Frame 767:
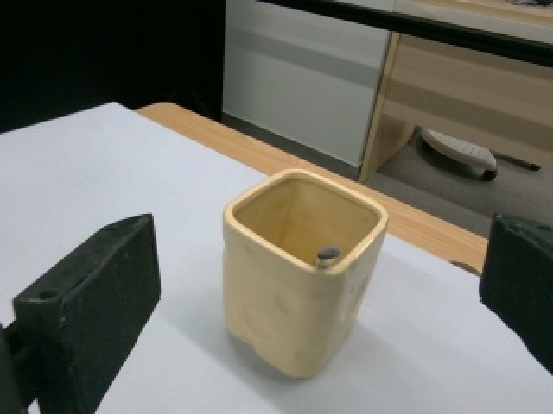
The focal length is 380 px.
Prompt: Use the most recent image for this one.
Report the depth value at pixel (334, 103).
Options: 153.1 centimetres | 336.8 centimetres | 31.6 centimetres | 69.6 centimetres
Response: 153.1 centimetres

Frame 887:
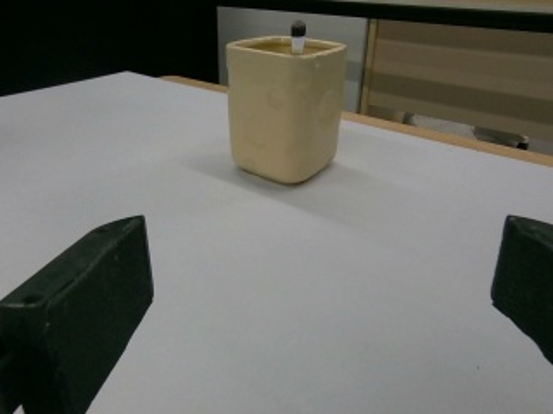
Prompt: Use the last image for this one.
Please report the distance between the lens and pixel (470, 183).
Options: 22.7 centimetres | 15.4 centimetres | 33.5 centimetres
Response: 33.5 centimetres

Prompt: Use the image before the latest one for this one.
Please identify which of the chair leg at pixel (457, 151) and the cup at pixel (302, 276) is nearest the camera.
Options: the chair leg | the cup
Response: the cup

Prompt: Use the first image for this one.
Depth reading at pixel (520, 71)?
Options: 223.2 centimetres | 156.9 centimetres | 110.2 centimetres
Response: 110.2 centimetres

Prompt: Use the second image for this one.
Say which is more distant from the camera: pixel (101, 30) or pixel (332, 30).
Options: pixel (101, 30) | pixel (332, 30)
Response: pixel (332, 30)

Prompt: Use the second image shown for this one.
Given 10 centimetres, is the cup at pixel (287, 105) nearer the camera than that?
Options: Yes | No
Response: No

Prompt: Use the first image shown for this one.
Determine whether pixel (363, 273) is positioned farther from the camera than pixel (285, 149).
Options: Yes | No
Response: No

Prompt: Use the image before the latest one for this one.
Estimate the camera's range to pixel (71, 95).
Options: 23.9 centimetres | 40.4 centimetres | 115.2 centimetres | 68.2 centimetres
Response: 115.2 centimetres

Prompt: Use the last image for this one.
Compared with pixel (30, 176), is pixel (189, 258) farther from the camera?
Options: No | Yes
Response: No

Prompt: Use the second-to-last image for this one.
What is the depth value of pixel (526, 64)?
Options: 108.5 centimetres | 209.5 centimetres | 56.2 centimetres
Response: 108.5 centimetres

